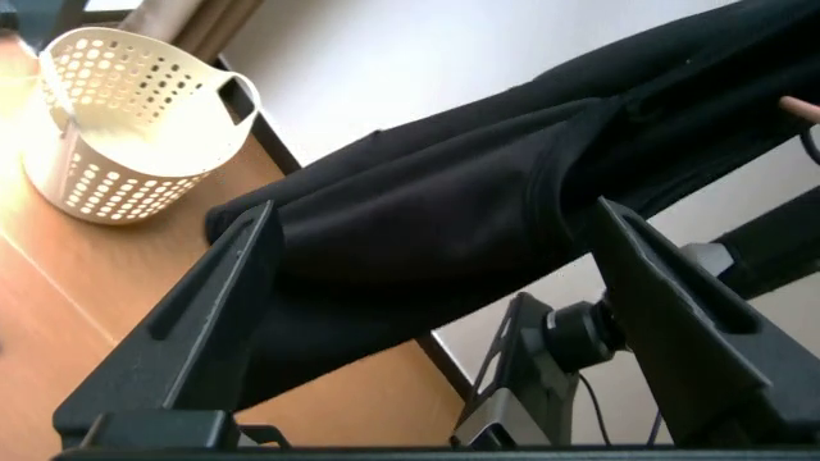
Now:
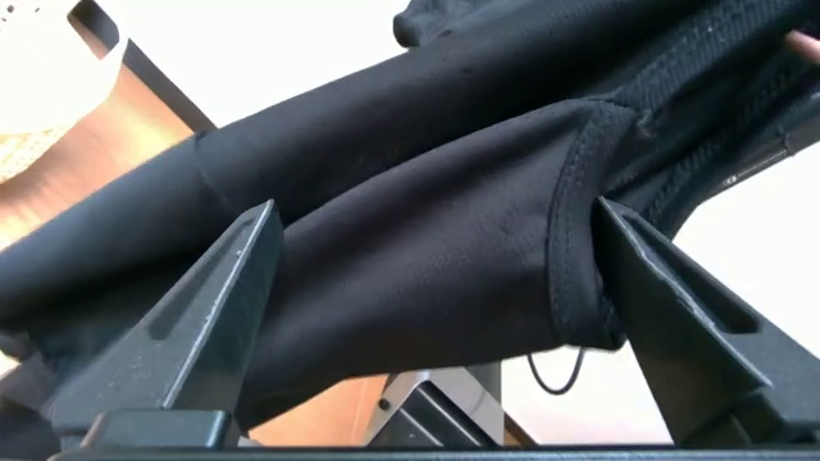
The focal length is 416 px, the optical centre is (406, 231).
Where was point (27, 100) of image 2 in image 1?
[176, 154]
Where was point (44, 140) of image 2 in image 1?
[186, 184]
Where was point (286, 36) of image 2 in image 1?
[384, 111]
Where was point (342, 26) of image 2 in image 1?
[435, 104]
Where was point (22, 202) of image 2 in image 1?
[157, 235]
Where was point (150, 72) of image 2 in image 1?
[268, 136]
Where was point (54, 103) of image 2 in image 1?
[195, 157]
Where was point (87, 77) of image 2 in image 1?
[224, 138]
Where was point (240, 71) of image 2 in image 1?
[341, 139]
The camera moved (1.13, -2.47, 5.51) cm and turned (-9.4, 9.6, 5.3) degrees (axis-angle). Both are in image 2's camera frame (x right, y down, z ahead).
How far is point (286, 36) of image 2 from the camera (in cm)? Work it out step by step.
In image 1: (384, 111)
Lens distortion: small
Without the rotation = (384, 111) rotated by (9.4, -9.6, -5.3) degrees = (293, 34)
Shift in x = 293 − 286 = 7 px, too small to triangulate
Depth by eye ≈ 117.9 cm
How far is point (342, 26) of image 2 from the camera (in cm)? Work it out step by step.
In image 1: (435, 104)
Lens distortion: small
Without the rotation = (435, 104) rotated by (9.4, -9.6, -5.3) degrees = (349, 25)
Shift in x = 349 − 342 = 7 px, too small to triangulate
Depth by eye ≈ 116.2 cm
